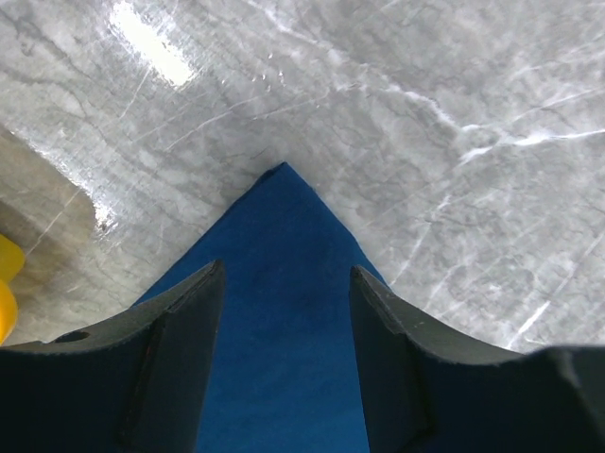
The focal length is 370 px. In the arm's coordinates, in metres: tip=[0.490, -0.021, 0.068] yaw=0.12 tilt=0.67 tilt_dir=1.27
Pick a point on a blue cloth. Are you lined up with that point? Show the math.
Blue cloth: pixel (282, 395)
Going straight down, the gripper lands at: (261, 236)
Offset right in the image ≈ 0.011 m
Offset up in the image ≈ -0.107 m
Image right, in the arm's axes = (cos(yaw), sin(yaw)) = (cos(0.12), sin(0.12)) = (0.993, 0.120)
Image up, in the arm's axes = (-sin(yaw), cos(yaw)) = (-0.120, 0.993)
Move = offset right * image right + offset up * image up = 0.011 * (0.993, 0.120) + (-0.107) * (-0.120, 0.993) = (0.024, -0.105) m
New position = tip + move = (0.490, -0.021) + (0.024, -0.105) = (0.514, -0.126) m
Length of the move = sqrt(0.024^2 + (-0.105)^2) = 0.108 m
Lined up (within 0.02 m)? 0.108 >= 0.02, so no
